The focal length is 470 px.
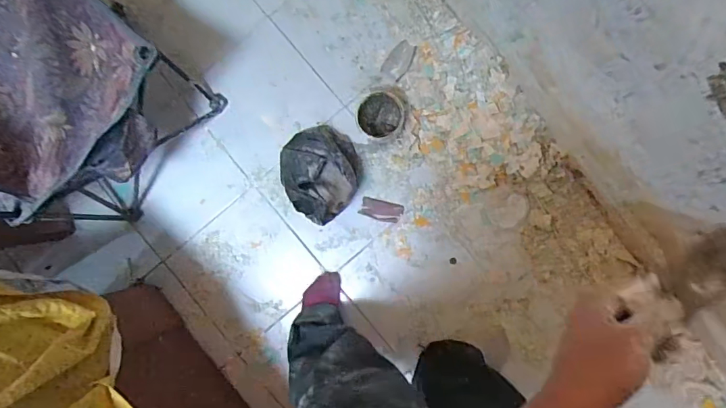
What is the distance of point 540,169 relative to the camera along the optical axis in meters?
1.052

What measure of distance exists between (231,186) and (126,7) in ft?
1.791

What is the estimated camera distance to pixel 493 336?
1.115 metres

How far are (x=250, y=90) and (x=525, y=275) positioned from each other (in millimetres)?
810

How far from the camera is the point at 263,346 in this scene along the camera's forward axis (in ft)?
3.794

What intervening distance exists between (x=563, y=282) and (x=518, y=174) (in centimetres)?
27.8

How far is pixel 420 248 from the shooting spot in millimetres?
1143

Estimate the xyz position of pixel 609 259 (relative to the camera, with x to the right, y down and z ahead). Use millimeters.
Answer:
(571, 128, 1090)

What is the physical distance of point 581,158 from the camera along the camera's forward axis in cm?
105.2

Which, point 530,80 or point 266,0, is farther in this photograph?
point 266,0

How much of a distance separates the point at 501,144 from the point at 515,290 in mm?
348

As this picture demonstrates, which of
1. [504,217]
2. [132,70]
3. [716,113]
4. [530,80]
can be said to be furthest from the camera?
[504,217]

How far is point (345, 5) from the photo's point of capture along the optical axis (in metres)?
1.164

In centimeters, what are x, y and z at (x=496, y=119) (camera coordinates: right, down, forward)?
(30.8, -19.6, 108.5)

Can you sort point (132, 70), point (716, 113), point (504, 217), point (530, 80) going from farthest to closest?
point (504, 217) > point (530, 80) > point (132, 70) > point (716, 113)

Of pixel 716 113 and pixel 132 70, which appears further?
pixel 132 70

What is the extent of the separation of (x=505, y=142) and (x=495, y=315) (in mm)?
409

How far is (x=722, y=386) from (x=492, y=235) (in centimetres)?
61.8

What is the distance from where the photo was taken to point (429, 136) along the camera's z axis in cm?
112.8

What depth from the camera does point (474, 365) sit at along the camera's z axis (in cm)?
109.9

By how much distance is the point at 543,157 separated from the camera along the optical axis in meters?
1.057

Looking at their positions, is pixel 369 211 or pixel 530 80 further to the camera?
pixel 369 211

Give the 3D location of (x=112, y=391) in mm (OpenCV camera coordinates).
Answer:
(-380, 285, 713)
